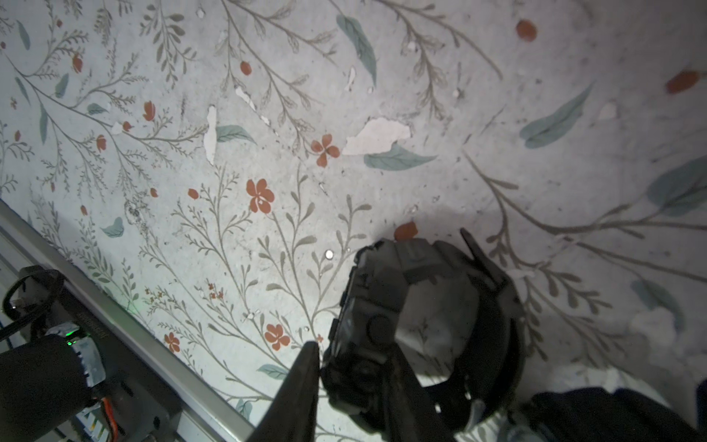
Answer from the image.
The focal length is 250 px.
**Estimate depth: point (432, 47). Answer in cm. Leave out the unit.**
10.1

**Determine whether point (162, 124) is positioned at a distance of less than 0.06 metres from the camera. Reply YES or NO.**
NO.

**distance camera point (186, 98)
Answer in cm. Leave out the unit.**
14.8

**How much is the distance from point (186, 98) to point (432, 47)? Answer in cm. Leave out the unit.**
14.0

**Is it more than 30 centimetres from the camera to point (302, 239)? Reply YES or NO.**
NO.

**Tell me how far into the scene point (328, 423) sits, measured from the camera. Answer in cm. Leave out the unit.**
13.8

